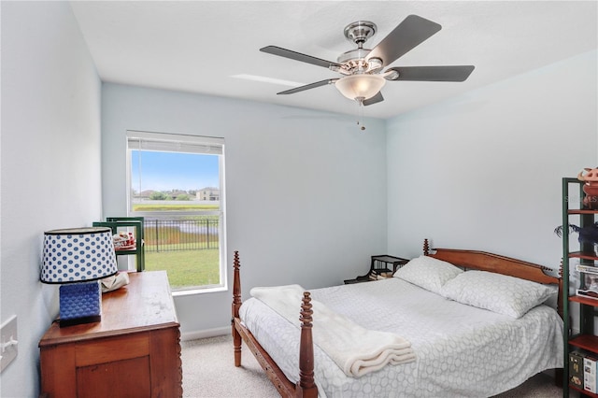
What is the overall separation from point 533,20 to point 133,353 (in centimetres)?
282

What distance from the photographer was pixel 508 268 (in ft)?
9.89

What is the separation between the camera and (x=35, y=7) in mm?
1271

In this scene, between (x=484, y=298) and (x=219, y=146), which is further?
(x=219, y=146)

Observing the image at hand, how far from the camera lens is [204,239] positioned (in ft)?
12.1

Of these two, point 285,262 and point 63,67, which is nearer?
point 63,67

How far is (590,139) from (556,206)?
0.56 m

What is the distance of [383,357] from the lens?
181cm

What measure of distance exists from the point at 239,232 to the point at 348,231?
1423 millimetres

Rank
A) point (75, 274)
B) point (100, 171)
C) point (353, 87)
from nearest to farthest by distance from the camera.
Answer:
point (75, 274)
point (353, 87)
point (100, 171)

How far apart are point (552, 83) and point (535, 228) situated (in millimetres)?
1221

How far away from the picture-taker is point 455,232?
361cm

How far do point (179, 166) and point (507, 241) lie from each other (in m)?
3.34

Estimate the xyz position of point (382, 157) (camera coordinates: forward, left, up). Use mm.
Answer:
(4539, -1138, 566)

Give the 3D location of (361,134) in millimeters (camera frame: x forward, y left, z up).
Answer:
(4379, -816, 853)

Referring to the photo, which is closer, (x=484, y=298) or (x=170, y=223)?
(x=484, y=298)

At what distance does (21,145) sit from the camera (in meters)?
1.13

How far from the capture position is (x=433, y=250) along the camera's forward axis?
383 cm

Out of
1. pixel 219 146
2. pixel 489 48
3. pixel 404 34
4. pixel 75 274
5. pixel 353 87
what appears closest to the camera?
pixel 75 274

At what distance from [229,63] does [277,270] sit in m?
2.27

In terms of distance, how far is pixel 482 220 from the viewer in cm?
333

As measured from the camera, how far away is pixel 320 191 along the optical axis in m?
4.12

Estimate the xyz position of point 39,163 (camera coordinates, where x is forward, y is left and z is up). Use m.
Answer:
(1.31, 1.02, 0.14)
